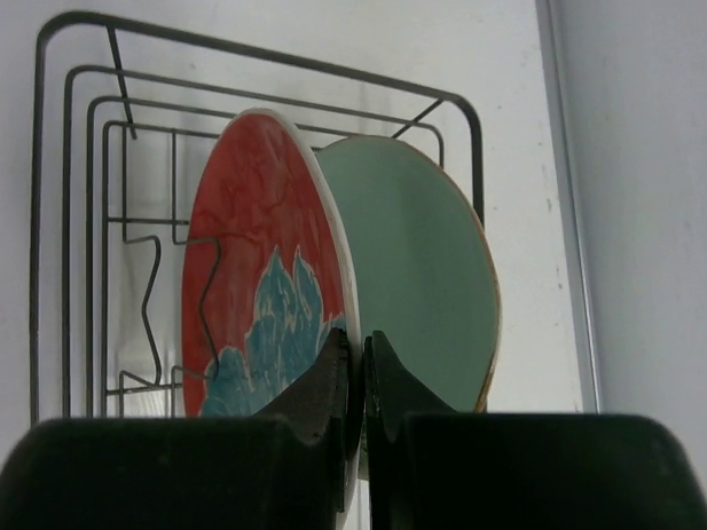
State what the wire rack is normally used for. Holding and drying dishes
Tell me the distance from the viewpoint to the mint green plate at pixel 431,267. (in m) 0.219 m
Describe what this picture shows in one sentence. A black gripper is closed around the edge of a red plate with a blue design, which stands beside a pale green plate in a dark wire rack on a white surface.
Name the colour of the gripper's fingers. Black
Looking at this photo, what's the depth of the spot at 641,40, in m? 0.468 m
